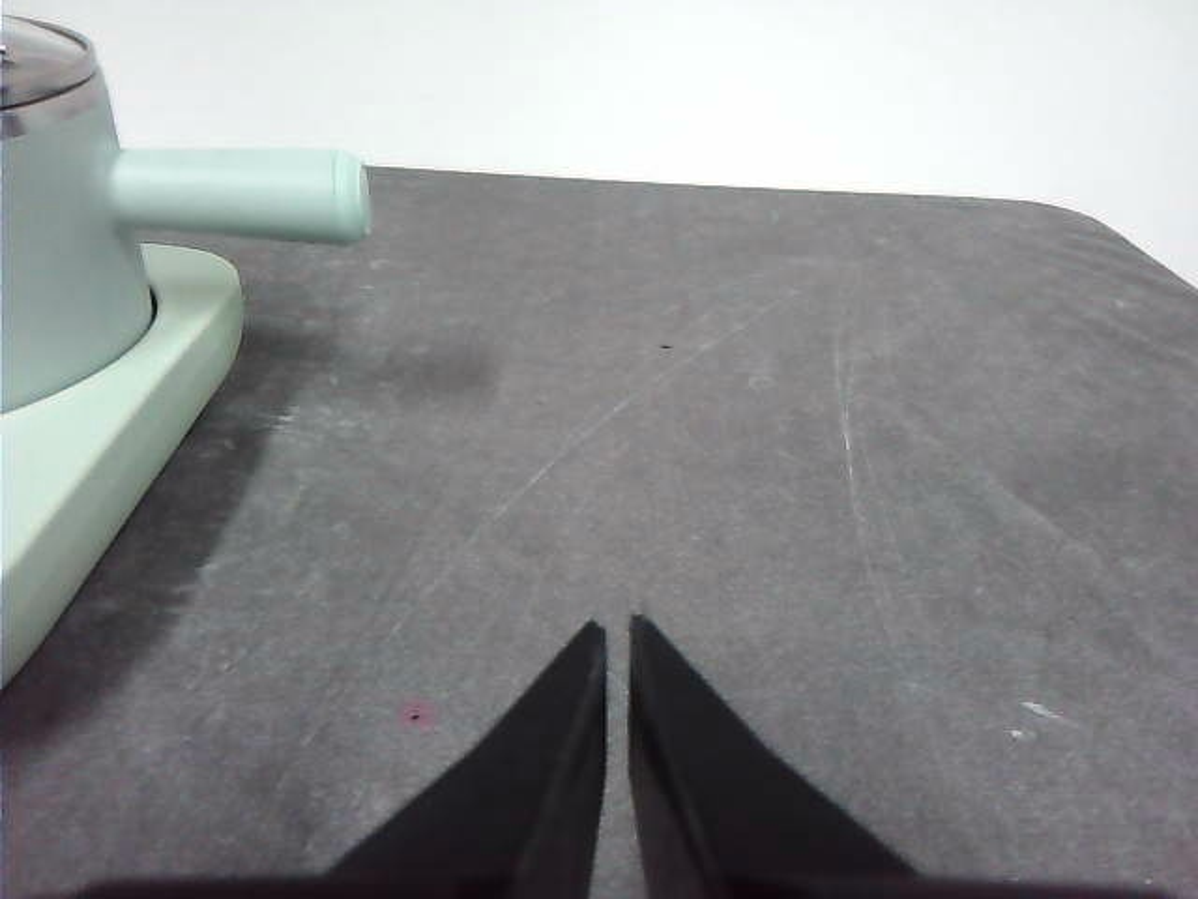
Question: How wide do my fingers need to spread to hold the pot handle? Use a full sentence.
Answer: Side to side, the width of the pot handle is about 0.028 m.

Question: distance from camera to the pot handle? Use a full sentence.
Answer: Looking through the camera, the pot handle is about 0.279 m away.

